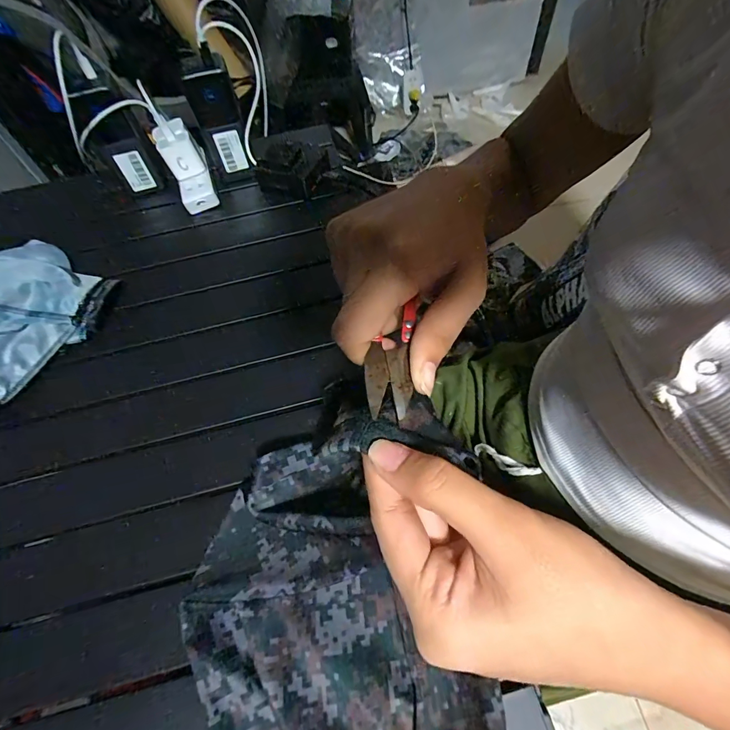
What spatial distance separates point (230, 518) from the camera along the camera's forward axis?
1.019 feet

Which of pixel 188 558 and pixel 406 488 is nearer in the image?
pixel 406 488

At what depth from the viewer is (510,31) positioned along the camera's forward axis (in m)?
1.29

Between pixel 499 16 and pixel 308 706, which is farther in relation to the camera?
pixel 499 16

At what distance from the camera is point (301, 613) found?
0.897 feet

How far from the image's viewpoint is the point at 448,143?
4.101ft

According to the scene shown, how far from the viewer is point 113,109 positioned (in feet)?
1.43

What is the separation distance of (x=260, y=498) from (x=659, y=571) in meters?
0.30

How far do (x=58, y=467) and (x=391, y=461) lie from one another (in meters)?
0.36

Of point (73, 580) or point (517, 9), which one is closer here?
point (73, 580)

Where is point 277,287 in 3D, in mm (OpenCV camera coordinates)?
(-102, -91, 449)

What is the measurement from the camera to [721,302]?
6.59 inches

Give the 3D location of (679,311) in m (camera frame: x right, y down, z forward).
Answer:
(0.151, -0.026, 0.185)

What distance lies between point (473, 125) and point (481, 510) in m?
1.53

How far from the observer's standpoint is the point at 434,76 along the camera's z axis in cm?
130.3

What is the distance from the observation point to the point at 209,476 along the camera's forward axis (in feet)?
1.10

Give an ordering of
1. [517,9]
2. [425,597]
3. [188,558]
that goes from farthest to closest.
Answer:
[517,9] > [188,558] > [425,597]

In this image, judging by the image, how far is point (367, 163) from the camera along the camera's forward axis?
122.1 cm

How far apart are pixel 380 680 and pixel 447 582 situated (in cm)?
18.6

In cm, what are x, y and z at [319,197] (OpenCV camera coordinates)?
(-6.2, -22.7, 52.1)

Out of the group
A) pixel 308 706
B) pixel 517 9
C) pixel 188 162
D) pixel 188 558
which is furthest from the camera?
pixel 517 9

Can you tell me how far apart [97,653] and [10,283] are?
365 mm

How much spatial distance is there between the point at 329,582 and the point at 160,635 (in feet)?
0.46
